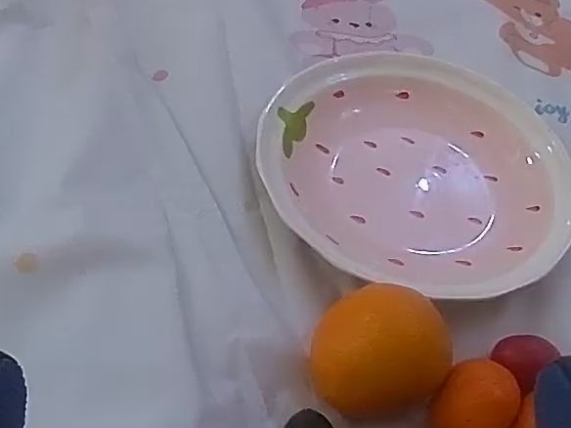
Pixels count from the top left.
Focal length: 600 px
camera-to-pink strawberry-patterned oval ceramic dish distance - 37.6 cm
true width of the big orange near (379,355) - 6.3 cm
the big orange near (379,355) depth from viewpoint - 23.9 cm
